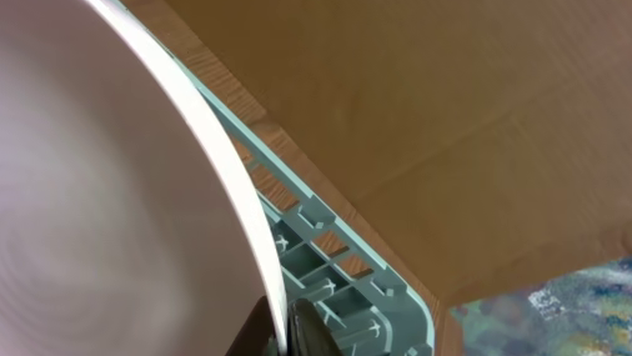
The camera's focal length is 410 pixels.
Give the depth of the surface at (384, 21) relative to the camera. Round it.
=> 44 centimeters or so.
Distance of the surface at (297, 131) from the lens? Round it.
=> 53 centimeters, roughly.
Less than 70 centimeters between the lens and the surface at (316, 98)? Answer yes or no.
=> yes
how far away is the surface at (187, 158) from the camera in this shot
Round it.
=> It's about 10 centimeters away.
